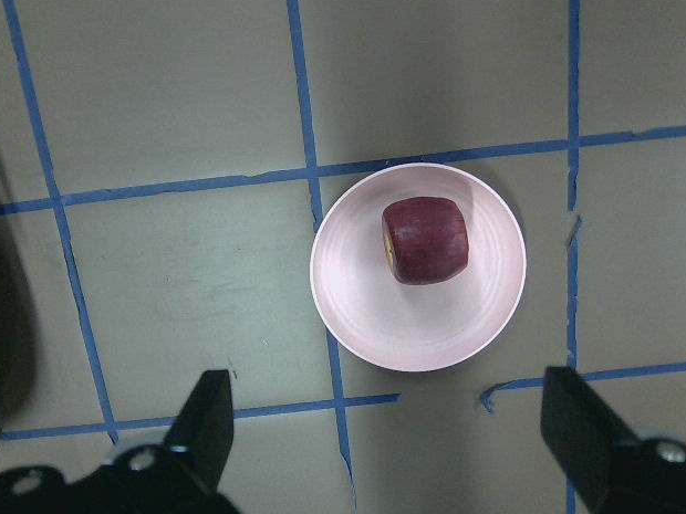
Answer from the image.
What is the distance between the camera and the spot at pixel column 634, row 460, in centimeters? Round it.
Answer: 10 cm.
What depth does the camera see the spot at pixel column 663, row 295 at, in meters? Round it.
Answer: 0.51 m.
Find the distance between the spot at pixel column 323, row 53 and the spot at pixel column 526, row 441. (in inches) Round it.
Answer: 17 in.
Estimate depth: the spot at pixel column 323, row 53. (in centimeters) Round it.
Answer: 45 cm.
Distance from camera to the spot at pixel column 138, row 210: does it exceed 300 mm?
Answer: Yes.
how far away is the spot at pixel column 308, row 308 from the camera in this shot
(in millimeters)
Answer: 513 mm.
